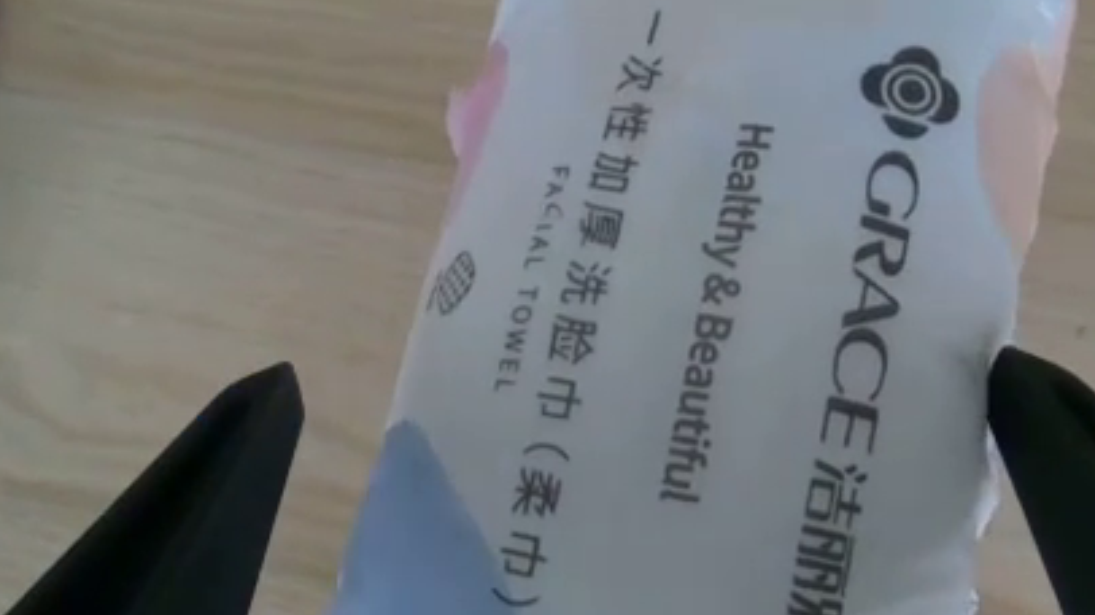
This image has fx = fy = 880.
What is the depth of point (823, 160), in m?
0.114
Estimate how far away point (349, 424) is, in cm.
21.9
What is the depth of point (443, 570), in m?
0.111
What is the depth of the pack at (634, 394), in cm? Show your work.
Real size ≈ 7.9 cm
Edges: (403, 359), (992, 450)
Apparent size = √((992 − 403)² + (450 − 359)²) = 596 px
Distance from the camera = focal length × real size ÷ apparent size = 880 × 7.9 ÷ 596 = 11.7 cm
